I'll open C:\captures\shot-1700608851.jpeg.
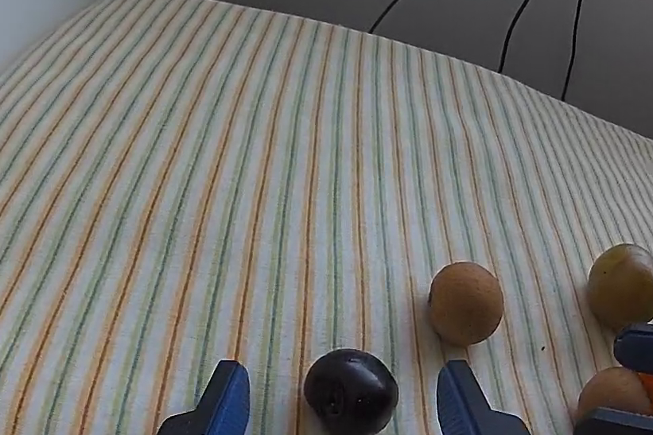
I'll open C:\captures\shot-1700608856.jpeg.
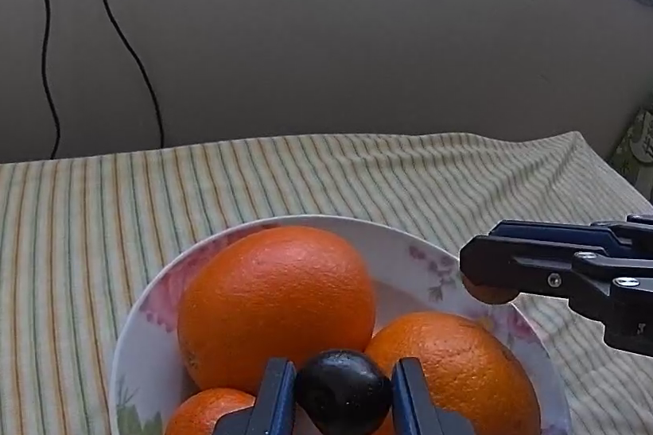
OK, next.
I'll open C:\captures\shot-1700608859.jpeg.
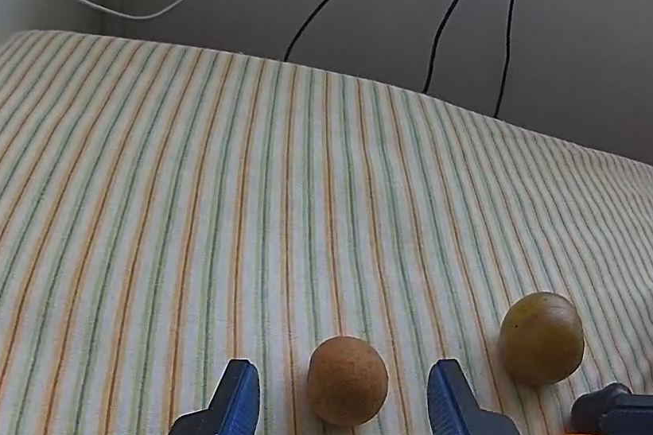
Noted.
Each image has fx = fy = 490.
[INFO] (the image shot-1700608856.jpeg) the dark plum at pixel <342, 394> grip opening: 21 millimetres
